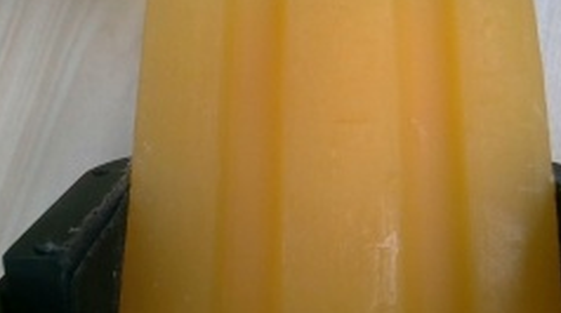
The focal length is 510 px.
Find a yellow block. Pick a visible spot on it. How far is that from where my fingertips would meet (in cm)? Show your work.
Where the fingertips would meet: pixel (329, 189), depth ~ 11.4 cm
Yellow block: pixel (342, 290), depth ~ 7.7 cm
Forward = object depth - fingertip depth = 7.7 - 11.4 = -3.7 cm
Right of the fingertips ~ -0.1 cm
Down from the fingertips ~ 1.3 cm
Total distance = sqrt(forward**2 + right**2 + down**2) = sqrt((-3.7)**2 + (-0.1)**2 + 1.3**2) = 3.9 cm
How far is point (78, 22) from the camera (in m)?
0.184
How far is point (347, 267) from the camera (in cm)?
7.8
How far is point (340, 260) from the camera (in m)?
0.078
